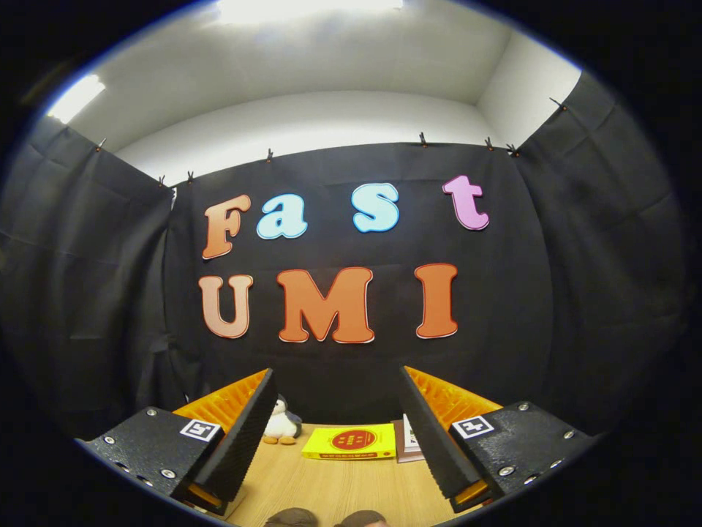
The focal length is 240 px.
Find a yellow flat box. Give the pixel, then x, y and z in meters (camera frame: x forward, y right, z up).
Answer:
(349, 442), at (0.511, 0.009, -0.597)

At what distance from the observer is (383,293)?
891 mm

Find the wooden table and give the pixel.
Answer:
(336, 483)

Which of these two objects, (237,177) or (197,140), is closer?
(237,177)

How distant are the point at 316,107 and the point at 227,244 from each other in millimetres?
1695

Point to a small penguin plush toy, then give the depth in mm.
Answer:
(281, 423), 585 mm

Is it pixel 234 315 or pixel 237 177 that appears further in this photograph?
pixel 237 177

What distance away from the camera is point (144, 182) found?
1.032 m

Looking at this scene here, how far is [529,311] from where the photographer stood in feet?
2.546

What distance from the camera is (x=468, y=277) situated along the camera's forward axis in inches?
33.75

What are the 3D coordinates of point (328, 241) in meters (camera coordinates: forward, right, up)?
(0.987, -0.092, 0.103)

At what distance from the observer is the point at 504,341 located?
76.4 cm

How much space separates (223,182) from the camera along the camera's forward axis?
1.221 meters

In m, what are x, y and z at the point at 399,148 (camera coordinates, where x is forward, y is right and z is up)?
(1.074, 0.255, 0.672)

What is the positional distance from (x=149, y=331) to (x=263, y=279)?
0.771m

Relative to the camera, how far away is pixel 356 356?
83.7cm

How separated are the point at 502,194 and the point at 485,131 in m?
1.181

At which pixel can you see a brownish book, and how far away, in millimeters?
[406, 441], 469 millimeters

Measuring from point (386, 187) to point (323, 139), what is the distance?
3.130 ft

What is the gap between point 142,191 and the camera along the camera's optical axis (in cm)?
101.2

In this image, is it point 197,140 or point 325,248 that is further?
point 197,140
